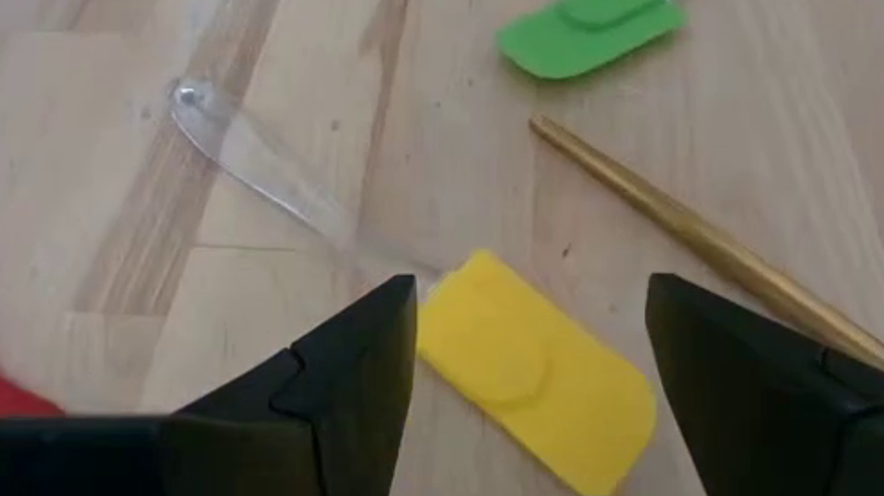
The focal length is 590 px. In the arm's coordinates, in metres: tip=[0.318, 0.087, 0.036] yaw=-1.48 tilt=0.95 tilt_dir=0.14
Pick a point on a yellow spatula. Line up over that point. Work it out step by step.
Yellow spatula: at (537, 372)
Spot straight below the gripper: (529, 356)
Gap right in the image ≈ 0.002 m
Gap up in the image ≈ -0.004 m
Image right, in the arm's axes = (cos(yaw), sin(yaw)) = (cos(-1.48), sin(-1.48)) = (0.091, -0.996)
Image up, in the arm's axes = (-sin(yaw), cos(yaw)) = (0.996, 0.091)
Move = gap right · image right + gap up · image up = 0.002 · (0.091, -0.996) + (-0.004) · (0.996, 0.091) = (-0.004, -0.002) m
Target = tip + move = (0.318, 0.087) + (-0.004, -0.002) = (0.314, 0.085) m
Distance to move = √((-0.004)² + (-0.002)²) = 0.004 m
Lined up before moving (within 0.02 m)? 0.004 < 0.02, so yes
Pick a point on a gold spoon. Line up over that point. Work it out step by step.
Gold spoon: at (709, 259)
Spot straight below the gripper: (529, 356)
Gap right in the image ≈ 0.049 m
Gap up in the image ≈ 0.026 m
Image right, in the arm's axes = (cos(yaw), sin(yaw)) = (cos(-1.48), sin(-1.48)) = (0.091, -0.996)
Image up, in the arm's axes = (-sin(yaw), cos(yaw)) = (0.996, 0.091)
Move = gap right · image right + gap up · image up = 0.049 · (0.091, -0.996) + 0.026 · (0.996, 0.091) = (0.030, -0.046) m
Target = tip + move = (0.318, 0.087) + (0.030, -0.046) = (0.348, 0.041) m
Distance to move = √(0.030² + (-0.046)²) = 0.055 m
Lined up before moving (within 0.02 m)? 0.055 ≥ 0.02, so no
